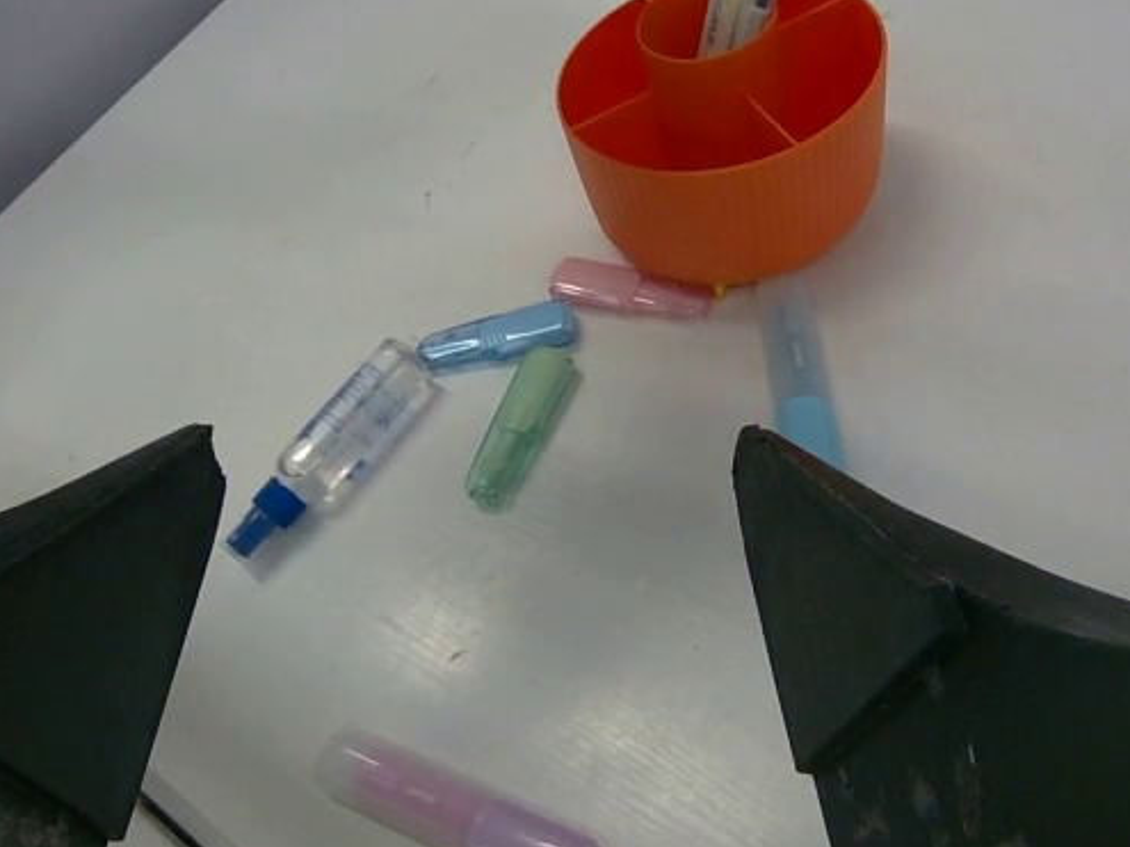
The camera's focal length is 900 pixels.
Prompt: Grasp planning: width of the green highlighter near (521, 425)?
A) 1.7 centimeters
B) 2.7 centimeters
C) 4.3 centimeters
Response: B

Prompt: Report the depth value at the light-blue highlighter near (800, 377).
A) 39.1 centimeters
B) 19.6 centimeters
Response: A

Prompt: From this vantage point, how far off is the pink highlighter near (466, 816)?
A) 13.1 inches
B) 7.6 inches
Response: A

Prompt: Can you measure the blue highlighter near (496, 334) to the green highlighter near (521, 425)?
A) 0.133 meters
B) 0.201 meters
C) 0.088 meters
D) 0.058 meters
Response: D

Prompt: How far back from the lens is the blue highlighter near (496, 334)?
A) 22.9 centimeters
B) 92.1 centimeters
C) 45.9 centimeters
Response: C

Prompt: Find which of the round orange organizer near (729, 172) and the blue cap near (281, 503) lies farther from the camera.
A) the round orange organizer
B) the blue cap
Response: B

